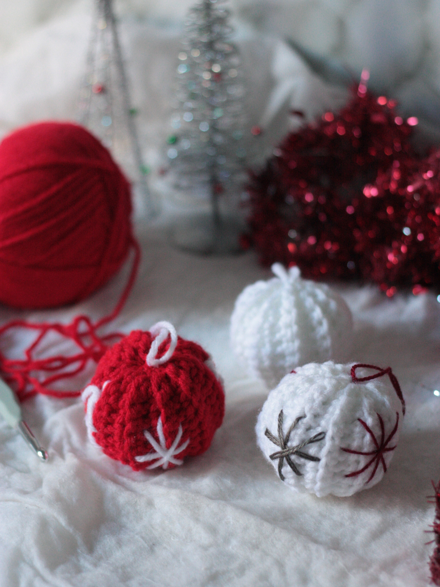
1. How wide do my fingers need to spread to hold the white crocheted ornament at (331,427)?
0.064 m
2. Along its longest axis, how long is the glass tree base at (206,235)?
0.050 m
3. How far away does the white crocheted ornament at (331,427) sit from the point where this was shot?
0.356 m
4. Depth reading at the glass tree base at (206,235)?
0.611 m
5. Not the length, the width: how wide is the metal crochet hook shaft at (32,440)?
0.005 m
